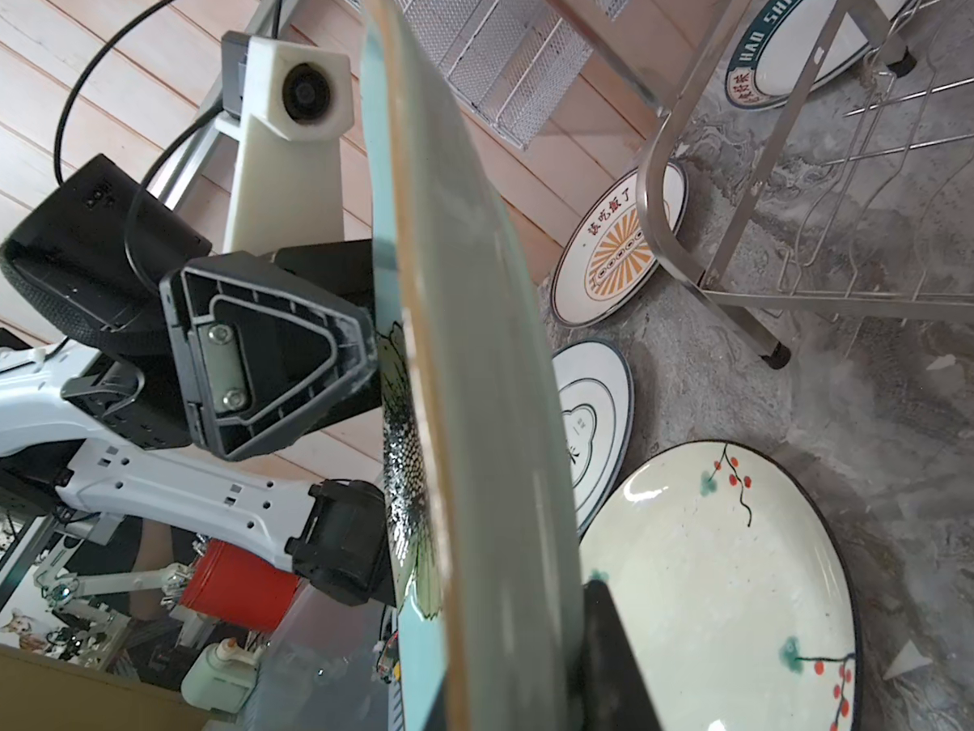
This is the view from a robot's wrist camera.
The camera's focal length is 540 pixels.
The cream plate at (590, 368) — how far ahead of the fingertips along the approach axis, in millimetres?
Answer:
378
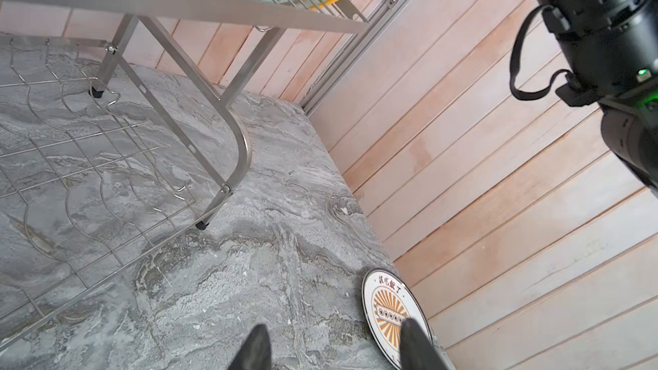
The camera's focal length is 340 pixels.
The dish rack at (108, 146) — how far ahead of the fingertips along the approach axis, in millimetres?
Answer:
320
